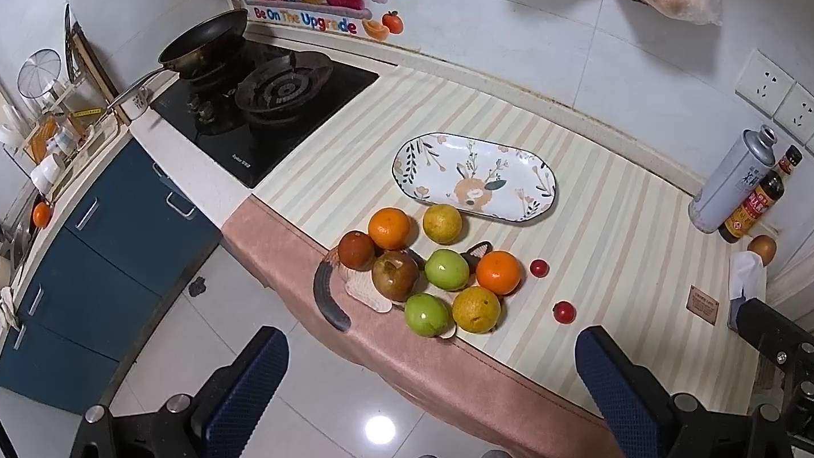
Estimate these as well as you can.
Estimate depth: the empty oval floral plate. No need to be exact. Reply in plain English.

The depth of the empty oval floral plate is 60 centimetres.

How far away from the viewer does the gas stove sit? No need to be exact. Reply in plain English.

The camera is separated from the gas stove by 72 centimetres.

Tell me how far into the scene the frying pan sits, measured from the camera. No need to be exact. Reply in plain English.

The camera sees the frying pan at a depth of 71 centimetres.

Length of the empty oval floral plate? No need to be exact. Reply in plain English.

The longest visible dimension of the empty oval floral plate is 29 centimetres.

